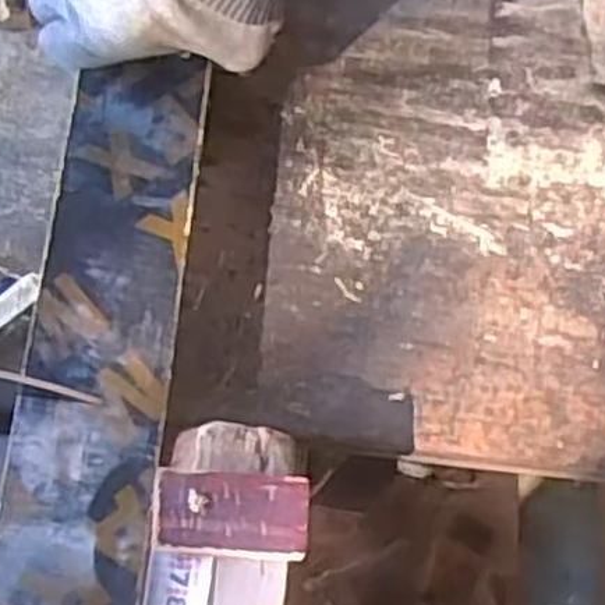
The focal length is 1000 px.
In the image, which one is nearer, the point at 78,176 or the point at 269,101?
the point at 78,176

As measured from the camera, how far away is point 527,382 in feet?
1.677

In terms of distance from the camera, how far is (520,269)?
0.536m

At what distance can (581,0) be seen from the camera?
24.14 inches

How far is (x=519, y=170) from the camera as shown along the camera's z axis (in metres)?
0.559

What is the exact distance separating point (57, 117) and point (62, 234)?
11.0cm

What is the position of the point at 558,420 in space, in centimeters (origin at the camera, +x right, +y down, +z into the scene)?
(12.8, 5.9, 50.7)

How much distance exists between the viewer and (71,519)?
0.399 m

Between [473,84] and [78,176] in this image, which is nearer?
[78,176]

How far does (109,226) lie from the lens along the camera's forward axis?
45.2 centimetres

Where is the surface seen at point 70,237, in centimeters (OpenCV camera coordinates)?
(-10.4, -2.9, 44.6)

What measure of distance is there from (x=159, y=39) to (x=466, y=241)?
7.56 inches

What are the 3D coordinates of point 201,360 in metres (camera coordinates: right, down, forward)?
(-0.049, 0.028, 0.482)

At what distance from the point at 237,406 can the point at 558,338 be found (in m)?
0.172

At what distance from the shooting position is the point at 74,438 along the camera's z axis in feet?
1.352

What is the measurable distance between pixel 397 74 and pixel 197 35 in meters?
0.149

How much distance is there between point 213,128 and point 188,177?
0.254 feet

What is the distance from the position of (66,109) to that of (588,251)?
29.0 cm

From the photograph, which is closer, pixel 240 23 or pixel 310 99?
pixel 240 23

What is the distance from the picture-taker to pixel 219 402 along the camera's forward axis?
1.563ft

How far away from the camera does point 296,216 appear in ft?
1.733
